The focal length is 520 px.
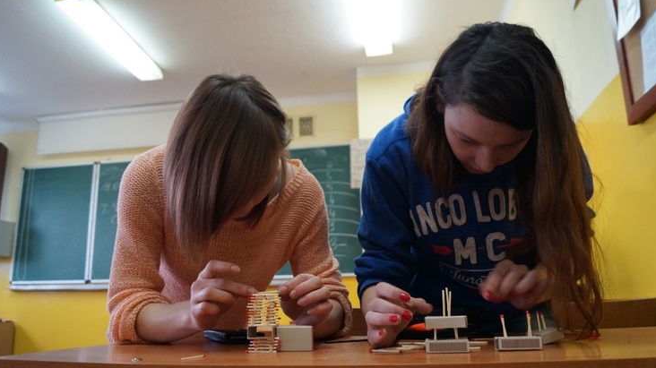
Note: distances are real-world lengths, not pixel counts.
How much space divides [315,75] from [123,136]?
5.73 feet

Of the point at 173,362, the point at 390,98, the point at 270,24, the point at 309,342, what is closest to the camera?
the point at 173,362

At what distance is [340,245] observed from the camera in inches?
146

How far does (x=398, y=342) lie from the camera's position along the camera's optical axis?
2.60 ft

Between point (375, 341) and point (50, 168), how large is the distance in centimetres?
435

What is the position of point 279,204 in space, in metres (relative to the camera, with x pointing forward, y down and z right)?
(1.08, 0.04, -0.10)

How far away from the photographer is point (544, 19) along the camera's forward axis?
2218mm

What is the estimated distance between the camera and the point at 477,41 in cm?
83

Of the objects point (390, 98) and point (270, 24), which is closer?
point (270, 24)

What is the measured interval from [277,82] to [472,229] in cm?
314

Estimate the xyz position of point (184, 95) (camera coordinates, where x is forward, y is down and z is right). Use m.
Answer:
(4.12, -0.71, -1.15)

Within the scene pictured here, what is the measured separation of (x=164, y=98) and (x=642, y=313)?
377cm

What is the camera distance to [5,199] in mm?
4444

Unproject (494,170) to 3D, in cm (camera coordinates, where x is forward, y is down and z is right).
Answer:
(94, -2, 30)

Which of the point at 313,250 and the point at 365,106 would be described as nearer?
the point at 313,250

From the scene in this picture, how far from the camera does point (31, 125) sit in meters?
4.57

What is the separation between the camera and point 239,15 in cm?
302

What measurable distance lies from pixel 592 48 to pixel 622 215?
541 mm

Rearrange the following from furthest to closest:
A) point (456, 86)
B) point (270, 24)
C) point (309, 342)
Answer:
point (270, 24), point (456, 86), point (309, 342)

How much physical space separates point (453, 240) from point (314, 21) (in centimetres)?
241

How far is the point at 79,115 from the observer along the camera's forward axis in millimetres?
4414

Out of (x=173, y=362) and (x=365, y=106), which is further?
(x=365, y=106)

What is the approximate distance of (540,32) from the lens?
2.28 metres
